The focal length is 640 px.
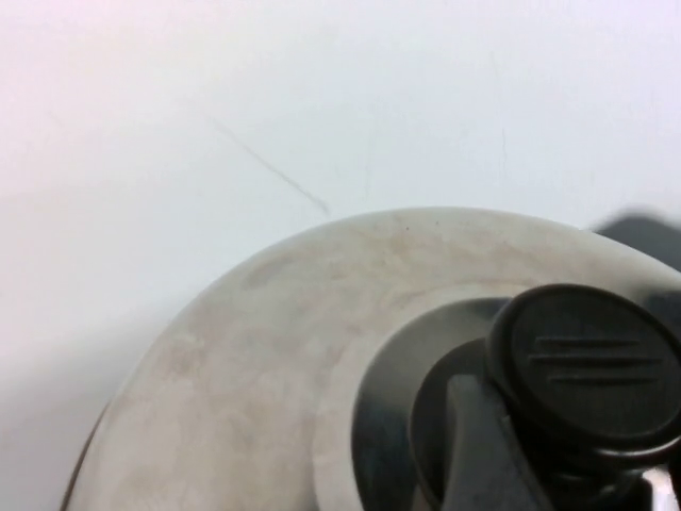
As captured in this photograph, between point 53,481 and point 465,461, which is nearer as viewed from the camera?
point 465,461

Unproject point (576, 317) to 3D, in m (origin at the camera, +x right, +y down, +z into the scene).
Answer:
(0.047, 0.011, 0.127)

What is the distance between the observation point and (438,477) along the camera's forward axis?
12.9 centimetres

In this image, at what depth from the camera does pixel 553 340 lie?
0.402 ft

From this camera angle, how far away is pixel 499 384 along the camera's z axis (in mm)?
118

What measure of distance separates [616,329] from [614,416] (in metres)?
0.020

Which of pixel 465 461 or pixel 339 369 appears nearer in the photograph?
pixel 465 461

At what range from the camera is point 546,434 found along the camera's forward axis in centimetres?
11.0

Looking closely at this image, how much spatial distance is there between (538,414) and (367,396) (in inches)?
2.48

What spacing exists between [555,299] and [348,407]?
0.063 metres

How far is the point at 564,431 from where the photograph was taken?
0.109 meters

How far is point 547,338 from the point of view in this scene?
0.123m

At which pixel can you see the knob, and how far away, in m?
[591, 366], 0.119 m

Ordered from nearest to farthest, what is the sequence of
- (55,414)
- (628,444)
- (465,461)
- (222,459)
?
(465,461) → (628,444) → (222,459) → (55,414)

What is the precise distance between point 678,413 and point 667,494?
0.61 inches

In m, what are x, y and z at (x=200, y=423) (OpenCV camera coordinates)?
(-0.035, 0.041, 0.168)

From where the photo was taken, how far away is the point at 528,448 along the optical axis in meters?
0.115

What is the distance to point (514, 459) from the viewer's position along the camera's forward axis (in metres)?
0.083
